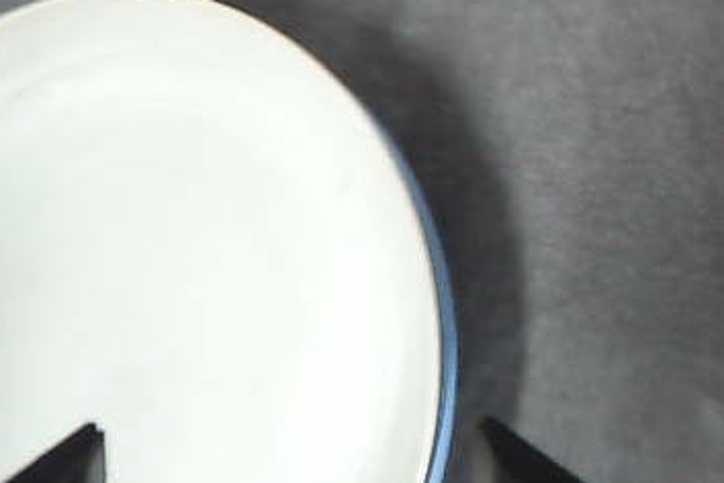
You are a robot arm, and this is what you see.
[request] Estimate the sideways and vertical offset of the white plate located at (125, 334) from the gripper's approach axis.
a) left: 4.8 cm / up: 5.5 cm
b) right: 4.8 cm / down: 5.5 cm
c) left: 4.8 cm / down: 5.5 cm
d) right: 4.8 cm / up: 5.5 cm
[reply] c) left: 4.8 cm / down: 5.5 cm
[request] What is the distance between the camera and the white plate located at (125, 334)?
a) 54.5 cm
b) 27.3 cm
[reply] b) 27.3 cm
